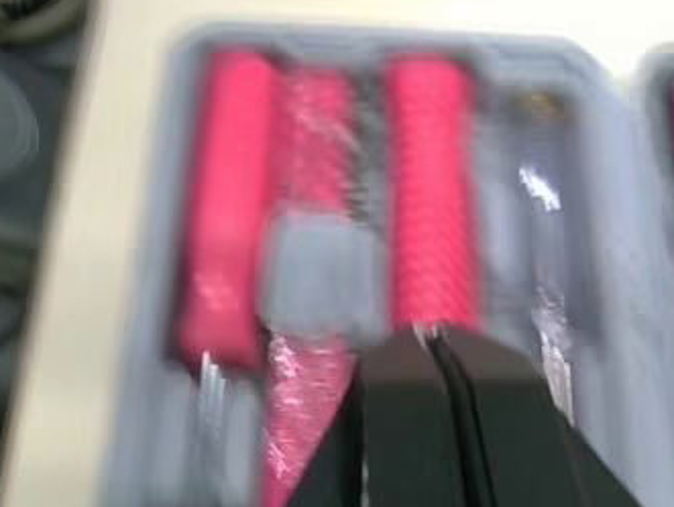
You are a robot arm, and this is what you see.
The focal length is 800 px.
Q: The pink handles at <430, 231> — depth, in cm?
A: 20.4 centimetres
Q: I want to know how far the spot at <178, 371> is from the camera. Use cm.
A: 19.9 centimetres
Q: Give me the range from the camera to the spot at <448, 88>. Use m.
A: 0.227 metres
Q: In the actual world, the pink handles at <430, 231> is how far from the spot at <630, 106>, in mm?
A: 73 millimetres
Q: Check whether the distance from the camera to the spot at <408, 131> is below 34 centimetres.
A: yep
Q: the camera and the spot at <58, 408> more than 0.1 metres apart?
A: yep
